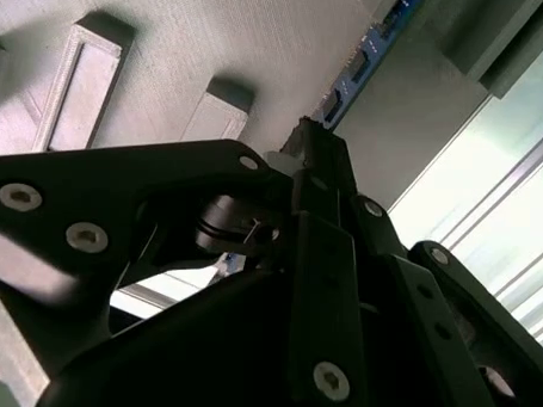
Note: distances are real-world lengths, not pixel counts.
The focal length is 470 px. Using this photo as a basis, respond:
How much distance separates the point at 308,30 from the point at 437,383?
122 mm

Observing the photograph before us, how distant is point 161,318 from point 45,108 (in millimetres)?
123

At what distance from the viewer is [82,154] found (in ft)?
0.303

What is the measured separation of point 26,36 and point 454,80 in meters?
0.153

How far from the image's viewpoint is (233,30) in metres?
0.160

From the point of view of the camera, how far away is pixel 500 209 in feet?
0.671

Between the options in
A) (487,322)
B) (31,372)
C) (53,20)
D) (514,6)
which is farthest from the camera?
(53,20)

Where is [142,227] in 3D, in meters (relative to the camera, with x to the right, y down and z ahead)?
(-0.026, 0.005, 0.097)

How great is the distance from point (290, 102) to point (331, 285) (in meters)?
0.102

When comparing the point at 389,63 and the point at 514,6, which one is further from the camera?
the point at 389,63

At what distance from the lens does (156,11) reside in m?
0.157

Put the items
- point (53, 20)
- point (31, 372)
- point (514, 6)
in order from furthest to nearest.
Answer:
1. point (53, 20)
2. point (514, 6)
3. point (31, 372)

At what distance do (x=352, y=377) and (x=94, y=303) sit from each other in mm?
41

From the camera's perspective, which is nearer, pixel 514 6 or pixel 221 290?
pixel 221 290

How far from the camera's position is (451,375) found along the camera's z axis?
7.7 centimetres

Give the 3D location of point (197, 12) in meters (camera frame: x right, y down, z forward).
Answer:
(-0.025, -0.064, 0.157)

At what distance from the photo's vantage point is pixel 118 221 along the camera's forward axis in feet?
0.269

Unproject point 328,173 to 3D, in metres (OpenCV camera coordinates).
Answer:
(0.016, -0.008, 0.133)

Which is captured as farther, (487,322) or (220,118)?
(220,118)

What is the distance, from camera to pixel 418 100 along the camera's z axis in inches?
6.79

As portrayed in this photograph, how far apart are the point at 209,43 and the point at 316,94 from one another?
0.042 m

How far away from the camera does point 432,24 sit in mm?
156

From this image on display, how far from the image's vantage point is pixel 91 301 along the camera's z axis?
74 mm
